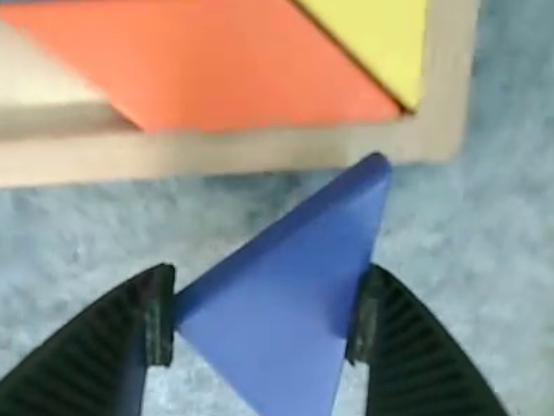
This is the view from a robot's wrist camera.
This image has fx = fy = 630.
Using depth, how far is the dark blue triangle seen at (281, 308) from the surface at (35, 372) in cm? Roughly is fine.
around 4 cm
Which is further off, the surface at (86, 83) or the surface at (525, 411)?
the surface at (525, 411)
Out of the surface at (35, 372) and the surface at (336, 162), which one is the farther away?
the surface at (336, 162)
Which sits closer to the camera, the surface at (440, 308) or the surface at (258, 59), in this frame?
the surface at (258, 59)
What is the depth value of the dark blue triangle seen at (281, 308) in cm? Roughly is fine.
around 12 cm
